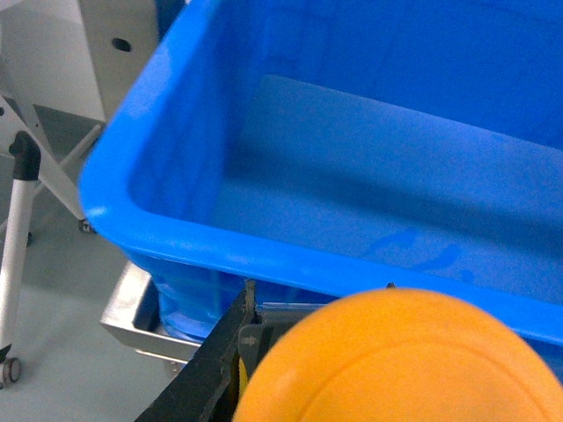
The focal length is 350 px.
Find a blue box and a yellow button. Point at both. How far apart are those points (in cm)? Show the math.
Blue box: pixel (289, 264), depth ≈ 12.4 cm
Yellow button: pixel (405, 360), depth ≈ 5.7 cm
Difference in the image plane ≈ 1.9 cm
Depth difference = 12.4 - 5.7 = 6.7 cm
Distance = sqrt(difference in the image plane^2 + depth difference^2) = sqrt(1.9^2 + 6.7^2) = 7.0 cm
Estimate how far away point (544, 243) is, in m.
0.356
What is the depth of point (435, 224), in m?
0.346
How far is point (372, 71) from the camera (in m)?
0.392
